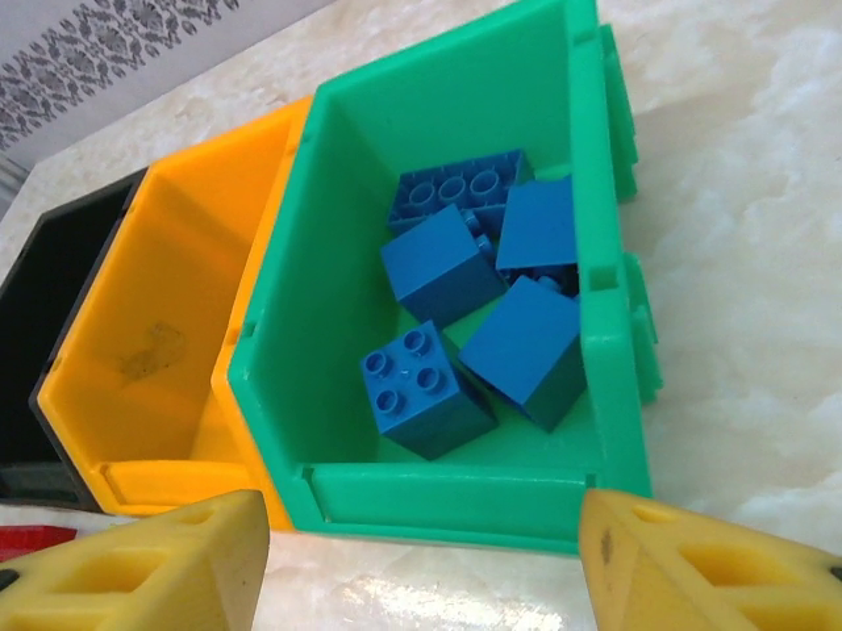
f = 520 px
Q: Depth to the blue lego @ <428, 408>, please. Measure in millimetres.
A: 170mm.
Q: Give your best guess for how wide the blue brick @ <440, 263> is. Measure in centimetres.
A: 4.3cm.
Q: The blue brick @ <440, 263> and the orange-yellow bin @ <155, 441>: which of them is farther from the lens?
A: The orange-yellow bin.
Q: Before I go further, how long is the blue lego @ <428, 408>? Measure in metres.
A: 0.047m.
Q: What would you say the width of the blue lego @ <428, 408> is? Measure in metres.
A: 0.033m.
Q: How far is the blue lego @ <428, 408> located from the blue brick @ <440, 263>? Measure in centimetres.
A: 6.3cm.
